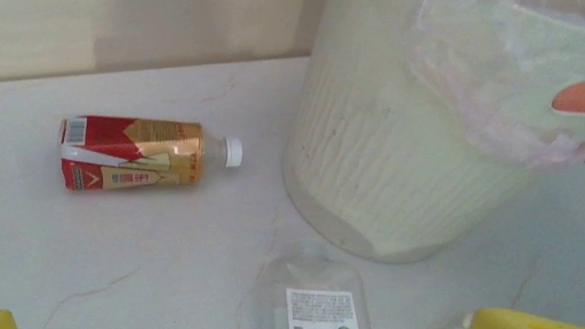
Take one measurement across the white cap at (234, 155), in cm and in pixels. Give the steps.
Actual size ≈ 3.0 cm
Endpoints: (234, 138), (234, 167)
Apparent size = 167 - 138 = 29 px
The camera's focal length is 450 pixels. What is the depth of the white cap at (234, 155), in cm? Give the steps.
Depth = focal length * actual size / apparent size = 450 * 3.0 / 29 = 46.6 cm
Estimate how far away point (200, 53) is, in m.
0.614
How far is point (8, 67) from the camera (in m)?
0.536
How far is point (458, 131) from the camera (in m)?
0.302
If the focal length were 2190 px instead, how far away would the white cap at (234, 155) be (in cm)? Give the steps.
Depth = focal length * actual size / apparent size = 2190 * 3.0 / 29 = 226.6 cm
